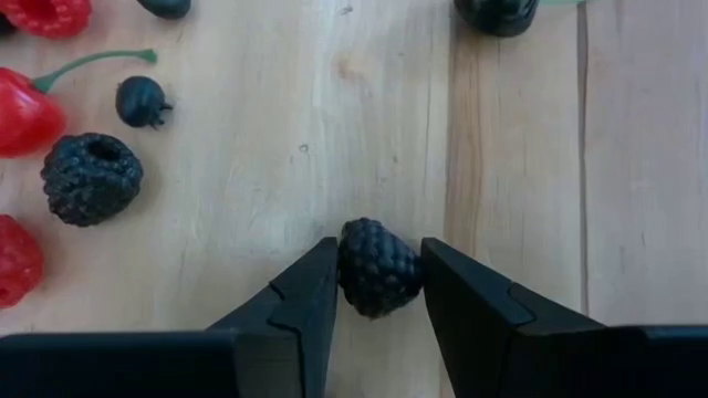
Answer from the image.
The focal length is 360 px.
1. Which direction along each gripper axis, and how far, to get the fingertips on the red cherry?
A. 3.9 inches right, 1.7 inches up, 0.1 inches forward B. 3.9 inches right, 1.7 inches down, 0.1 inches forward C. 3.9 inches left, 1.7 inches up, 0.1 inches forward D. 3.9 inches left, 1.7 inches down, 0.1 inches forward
C
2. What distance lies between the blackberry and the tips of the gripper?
0.5 inches
